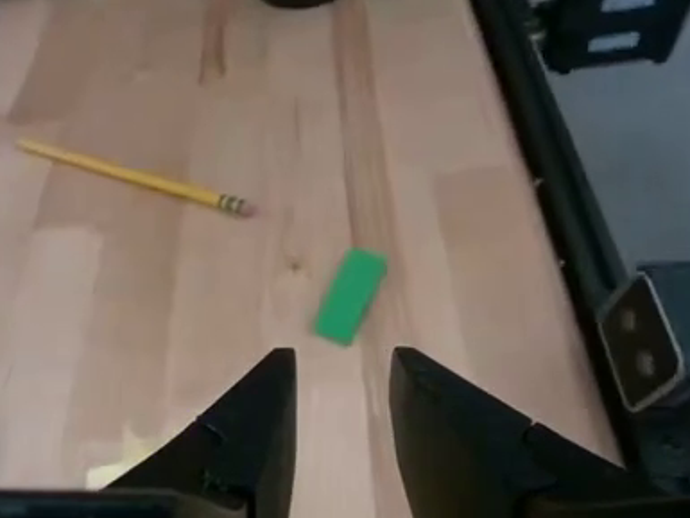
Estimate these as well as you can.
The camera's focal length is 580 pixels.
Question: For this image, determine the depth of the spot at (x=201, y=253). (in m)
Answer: About 0.313 m from the camera.

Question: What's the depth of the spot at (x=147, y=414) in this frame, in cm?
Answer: It's roughly 26.0 cm from the lens.

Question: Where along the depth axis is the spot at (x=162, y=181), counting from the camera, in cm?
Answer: 34.2 cm from the camera.

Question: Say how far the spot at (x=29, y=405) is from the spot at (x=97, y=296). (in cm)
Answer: Best guess: 6.6 cm.

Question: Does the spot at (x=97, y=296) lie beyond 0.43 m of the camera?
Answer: no

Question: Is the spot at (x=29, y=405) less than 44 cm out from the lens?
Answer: yes

